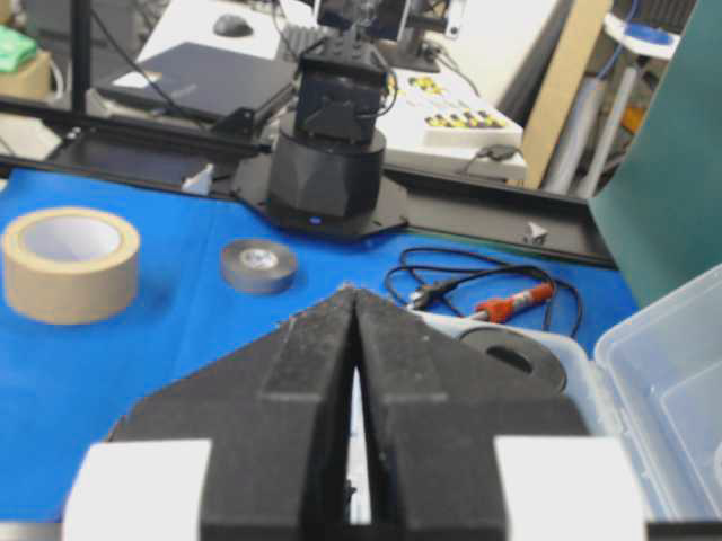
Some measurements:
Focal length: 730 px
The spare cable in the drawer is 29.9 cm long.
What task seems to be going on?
Robot tabletop manipulation
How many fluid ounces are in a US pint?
16 fluid ounces
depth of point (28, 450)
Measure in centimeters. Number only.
45.8
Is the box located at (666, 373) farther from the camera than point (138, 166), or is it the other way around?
point (138, 166)
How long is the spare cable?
29.9 cm
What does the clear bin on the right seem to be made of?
Transparent plastic
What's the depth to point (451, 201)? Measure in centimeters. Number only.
91.2
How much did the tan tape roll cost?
I can't tell the tape's price from the photo.
